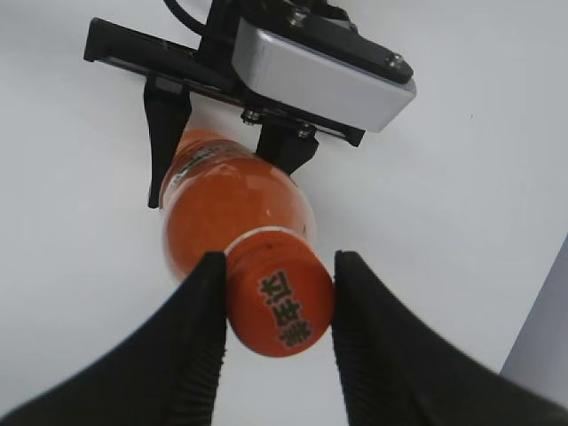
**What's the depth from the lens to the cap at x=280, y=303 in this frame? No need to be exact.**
I'd estimate 4 inches.

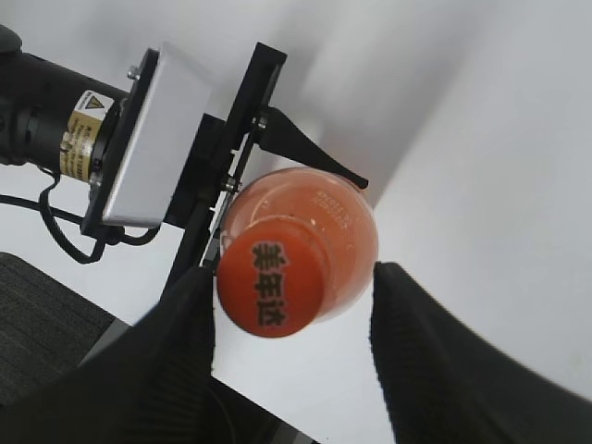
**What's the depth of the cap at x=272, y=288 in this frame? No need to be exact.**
I'd estimate 5 inches.

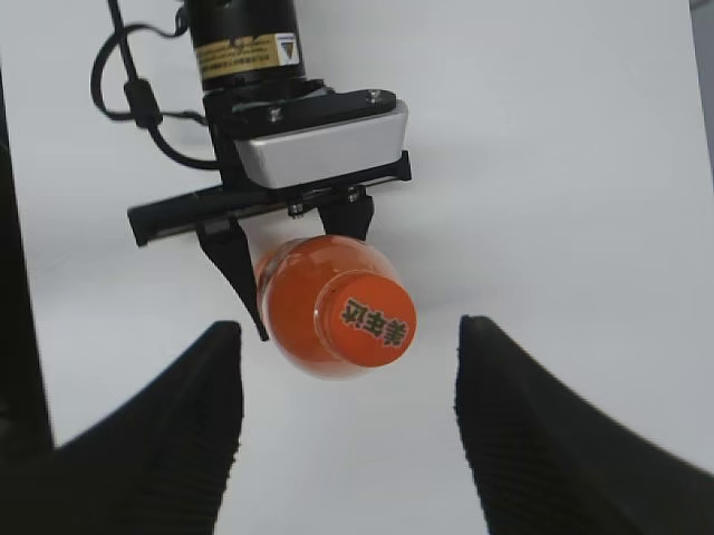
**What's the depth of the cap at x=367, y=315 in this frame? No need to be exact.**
I'd estimate 7 inches.

